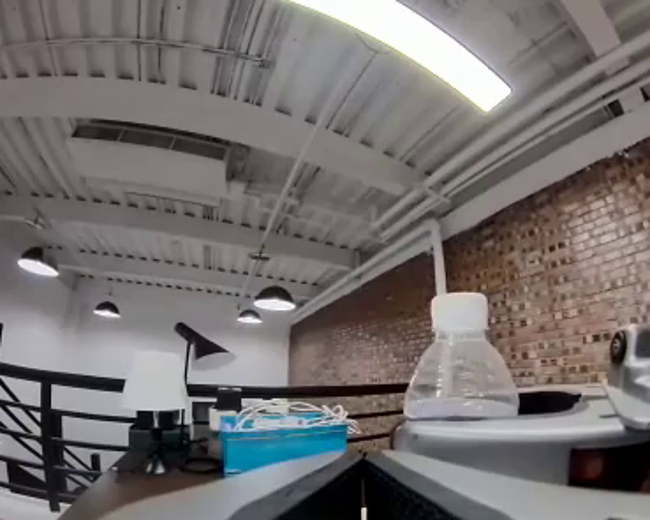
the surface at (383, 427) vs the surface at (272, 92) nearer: The surface at (272, 92).
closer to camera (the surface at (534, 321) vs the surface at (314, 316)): The surface at (534, 321).
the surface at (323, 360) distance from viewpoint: 4.18 metres.
